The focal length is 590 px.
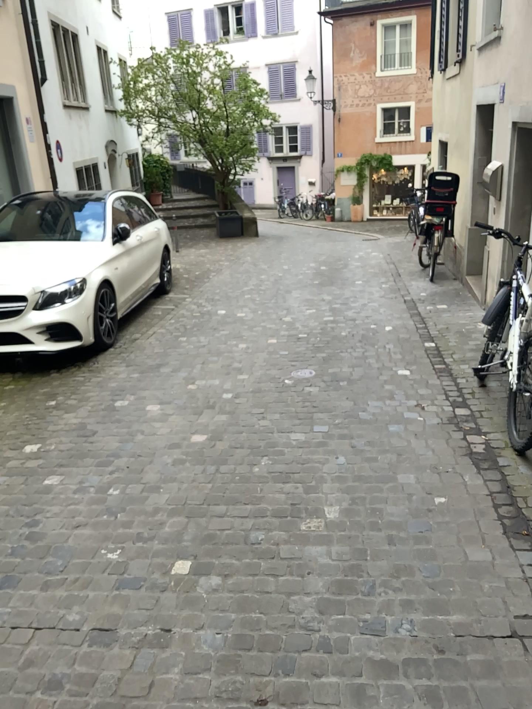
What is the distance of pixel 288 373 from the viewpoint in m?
4.68

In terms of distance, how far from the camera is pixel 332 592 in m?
2.22

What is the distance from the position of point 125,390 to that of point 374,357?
204 centimetres

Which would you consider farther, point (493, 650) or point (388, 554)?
point (388, 554)

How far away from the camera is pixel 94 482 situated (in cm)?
317

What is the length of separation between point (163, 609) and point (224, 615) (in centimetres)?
23

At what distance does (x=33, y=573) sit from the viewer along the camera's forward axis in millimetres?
2447

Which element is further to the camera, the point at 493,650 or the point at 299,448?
the point at 299,448

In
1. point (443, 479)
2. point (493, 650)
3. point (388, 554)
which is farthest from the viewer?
point (443, 479)

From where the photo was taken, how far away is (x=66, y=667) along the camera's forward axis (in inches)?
76.9

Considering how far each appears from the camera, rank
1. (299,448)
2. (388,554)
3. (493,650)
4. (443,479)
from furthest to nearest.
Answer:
(299,448) → (443,479) → (388,554) → (493,650)

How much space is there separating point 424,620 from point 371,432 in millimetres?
1559

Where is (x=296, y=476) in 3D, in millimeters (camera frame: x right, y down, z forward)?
(165, 678, 3100)

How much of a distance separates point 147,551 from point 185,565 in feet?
0.70

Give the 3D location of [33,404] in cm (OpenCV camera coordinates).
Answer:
(-172, 43, 440)

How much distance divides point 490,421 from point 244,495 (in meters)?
1.61

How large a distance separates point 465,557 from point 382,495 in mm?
547

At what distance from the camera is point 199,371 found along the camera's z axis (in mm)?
4852

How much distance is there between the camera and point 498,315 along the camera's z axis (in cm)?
363

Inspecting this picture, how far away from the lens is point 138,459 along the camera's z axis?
3398 mm

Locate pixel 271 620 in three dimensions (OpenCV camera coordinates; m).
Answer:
(0.02, 0.97, 2.10)

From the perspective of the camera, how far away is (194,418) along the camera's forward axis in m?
3.94
